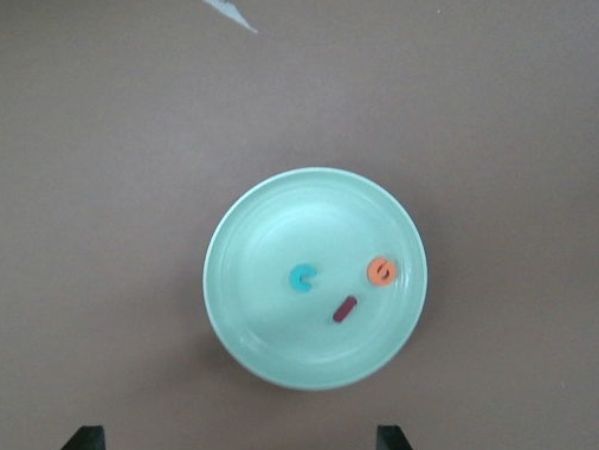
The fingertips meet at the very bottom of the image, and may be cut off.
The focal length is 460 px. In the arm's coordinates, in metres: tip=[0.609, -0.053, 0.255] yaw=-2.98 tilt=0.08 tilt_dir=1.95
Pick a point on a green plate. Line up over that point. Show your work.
Green plate: pixel (321, 222)
Where the gripper would land: (255, 282)
Error right in the image ~ 0.060 m
Error up in the image ~ 0.054 m
Image right, in the arm's axes = (cos(yaw), sin(yaw)) = (cos(-2.98), sin(-2.98)) = (-0.987, -0.161)
Image up, in the arm's axes = (-sin(yaw), cos(yaw)) = (0.161, -0.987)
Move = error right * image right + error up * image up = 0.060 * (-0.987, -0.161) + 0.054 * (0.161, -0.987) = (-0.051, -0.063) m
New position = tip + move = (0.609, -0.053) + (-0.051, -0.063) = (0.558, -0.116) m
Length of the move = sqrt((-0.051)**2 + (-0.063)**2) = 0.081 m
Lined up already (within 0.02 m)? 0.081 >= 0.02, so no
